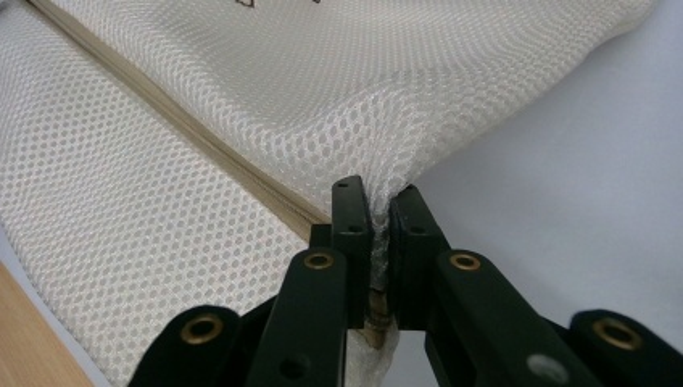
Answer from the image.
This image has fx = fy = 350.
Need to know how much deeper point column 606, row 307 is than point column 335, row 128. Measure in inches. Reply in plain English.
Around 1.7 inches, I think.

ok so point column 218, row 152 and point column 116, row 79, which one is further away from the camera in this shot
Reply in plain English.
Farther: point column 116, row 79

Please tell me the depth of point column 194, row 44 as seen from the camera. Measure in inches. Reply in plain English.
That's 6.6 inches.

I need the actual distance from point column 649, row 307 to point column 335, row 128, not the on-screen one. Measure in inches. Reply in plain English.
~6.2 inches

How far does the camera sit from point column 211, row 116 (inches)? Reply in plain English.
5.6 inches.

